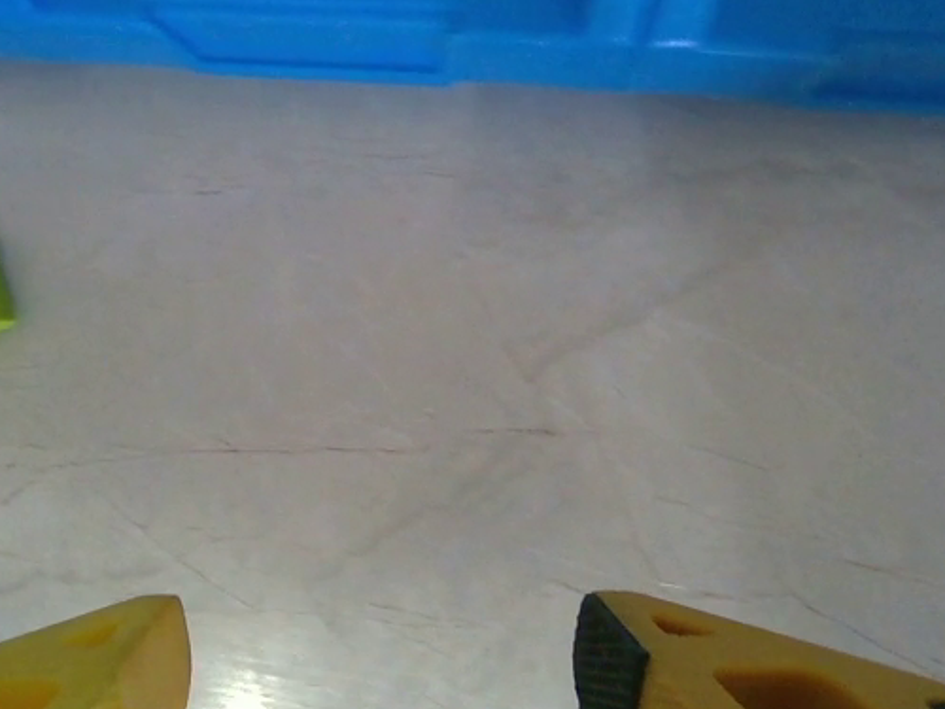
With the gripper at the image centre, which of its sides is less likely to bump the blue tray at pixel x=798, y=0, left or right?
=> Left.
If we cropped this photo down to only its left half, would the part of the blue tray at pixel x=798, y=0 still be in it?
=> No.
